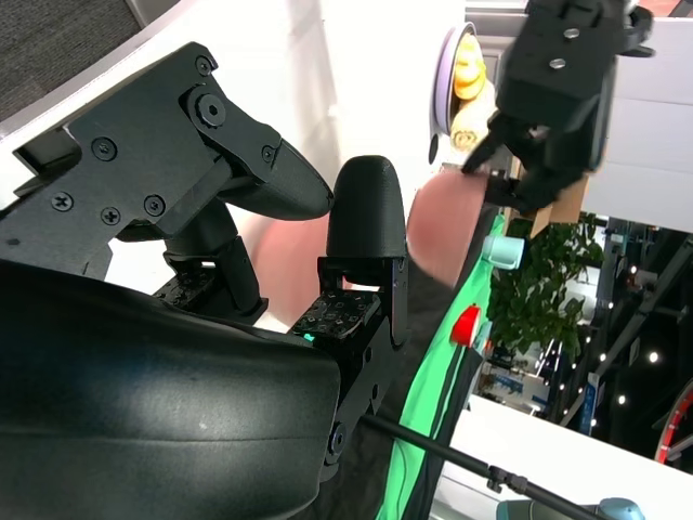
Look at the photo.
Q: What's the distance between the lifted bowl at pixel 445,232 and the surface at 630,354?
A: approximately 6.15 metres
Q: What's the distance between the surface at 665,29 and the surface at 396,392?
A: approximately 1.72 metres
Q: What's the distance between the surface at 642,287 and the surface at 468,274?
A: approximately 5.38 metres
